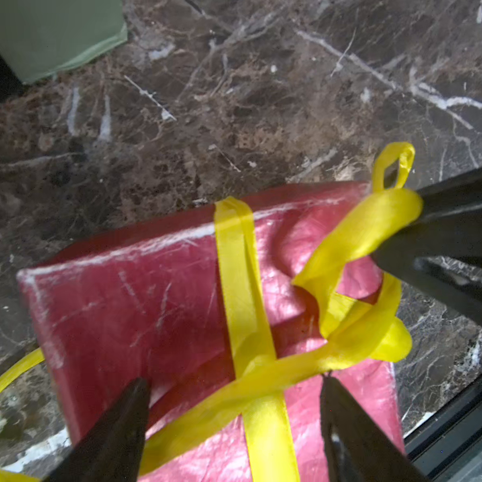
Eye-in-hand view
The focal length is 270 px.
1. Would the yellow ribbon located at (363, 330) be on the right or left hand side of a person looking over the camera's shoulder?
right
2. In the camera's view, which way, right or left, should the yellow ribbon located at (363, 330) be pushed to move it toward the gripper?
left
